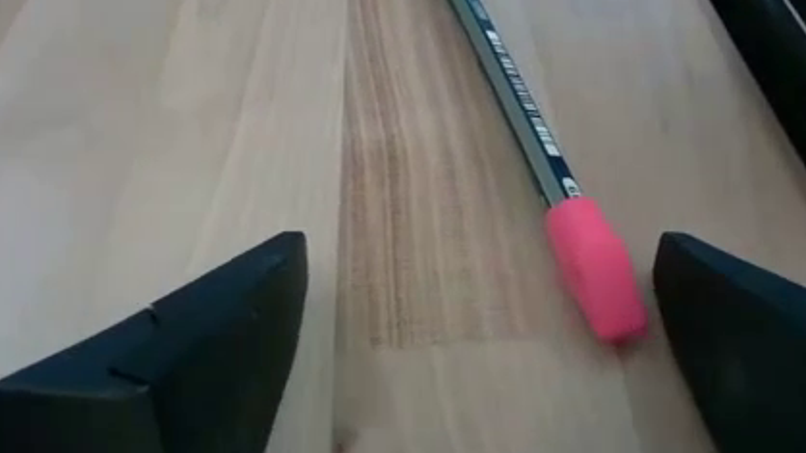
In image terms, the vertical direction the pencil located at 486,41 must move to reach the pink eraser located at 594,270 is down.
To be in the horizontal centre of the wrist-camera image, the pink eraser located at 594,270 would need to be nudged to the left.
